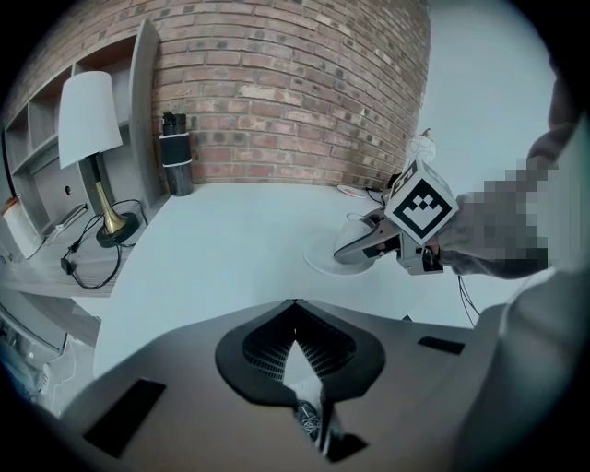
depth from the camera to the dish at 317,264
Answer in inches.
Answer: The dish at 317,264 sits about 9.5 inches away.
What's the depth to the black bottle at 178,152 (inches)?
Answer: Maybe 11.5 inches.
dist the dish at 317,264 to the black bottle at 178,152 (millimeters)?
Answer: Roughly 472 millimeters.
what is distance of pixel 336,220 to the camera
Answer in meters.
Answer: About 0.397 meters.
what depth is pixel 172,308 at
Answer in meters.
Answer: Close to 0.134 meters.
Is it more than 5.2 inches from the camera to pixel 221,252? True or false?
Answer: True
